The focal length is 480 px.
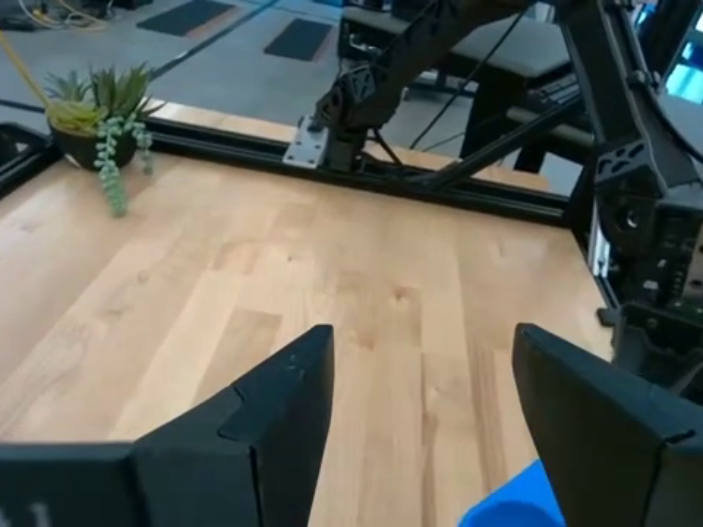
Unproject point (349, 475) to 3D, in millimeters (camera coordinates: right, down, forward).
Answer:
(-1, 157, 351)

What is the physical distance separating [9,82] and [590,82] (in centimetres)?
335.4

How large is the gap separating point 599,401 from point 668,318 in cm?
20.2

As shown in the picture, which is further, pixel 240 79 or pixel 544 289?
pixel 240 79

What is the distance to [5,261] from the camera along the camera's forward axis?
0.483 m

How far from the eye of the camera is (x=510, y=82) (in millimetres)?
877

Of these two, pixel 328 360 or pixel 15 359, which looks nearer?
pixel 328 360

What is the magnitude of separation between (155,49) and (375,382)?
3.883 m

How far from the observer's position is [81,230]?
0.538 meters

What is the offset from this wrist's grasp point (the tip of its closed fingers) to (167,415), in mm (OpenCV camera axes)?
(-159, 97, 266)

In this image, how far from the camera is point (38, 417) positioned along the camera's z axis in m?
0.359

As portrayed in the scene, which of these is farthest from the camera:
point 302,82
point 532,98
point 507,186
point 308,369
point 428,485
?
point 302,82

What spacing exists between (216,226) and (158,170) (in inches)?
6.01

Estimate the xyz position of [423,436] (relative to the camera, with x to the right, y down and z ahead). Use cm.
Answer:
(6.0, 14.3, 38.5)

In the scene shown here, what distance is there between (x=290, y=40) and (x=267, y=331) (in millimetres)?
4448

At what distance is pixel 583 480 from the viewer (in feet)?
0.241

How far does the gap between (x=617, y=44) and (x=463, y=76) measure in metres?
0.611

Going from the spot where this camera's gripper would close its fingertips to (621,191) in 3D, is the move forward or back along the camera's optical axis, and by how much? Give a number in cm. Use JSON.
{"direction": "forward", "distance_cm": 21.0}

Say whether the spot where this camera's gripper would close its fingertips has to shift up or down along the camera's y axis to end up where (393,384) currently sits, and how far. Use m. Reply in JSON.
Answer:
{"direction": "down", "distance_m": 0.088}

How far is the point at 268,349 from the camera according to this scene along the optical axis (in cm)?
43.9

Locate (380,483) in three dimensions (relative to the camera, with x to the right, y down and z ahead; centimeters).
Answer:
(2.1, 16.4, 34.8)

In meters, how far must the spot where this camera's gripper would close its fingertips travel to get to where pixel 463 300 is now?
0.435

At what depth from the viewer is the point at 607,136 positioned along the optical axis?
0.334 meters

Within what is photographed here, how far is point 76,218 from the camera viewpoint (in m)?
0.553

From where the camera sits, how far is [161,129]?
720 millimetres

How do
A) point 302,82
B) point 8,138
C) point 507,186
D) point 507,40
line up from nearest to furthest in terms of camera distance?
point 8,138 < point 507,186 < point 507,40 < point 302,82
